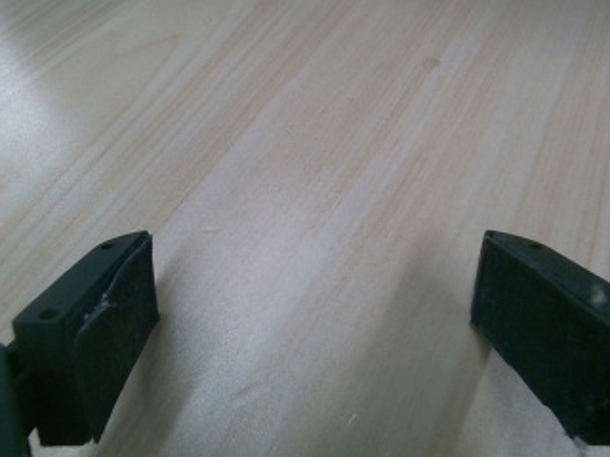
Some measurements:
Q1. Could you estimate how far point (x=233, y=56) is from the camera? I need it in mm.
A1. 148 millimetres

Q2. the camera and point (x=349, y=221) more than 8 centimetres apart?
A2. Yes

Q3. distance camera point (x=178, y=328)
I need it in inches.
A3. 3.9 inches

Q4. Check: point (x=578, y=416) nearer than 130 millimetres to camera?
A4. Yes

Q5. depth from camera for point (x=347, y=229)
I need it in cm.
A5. 11.7 centimetres

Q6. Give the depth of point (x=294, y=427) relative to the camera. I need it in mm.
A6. 91 millimetres

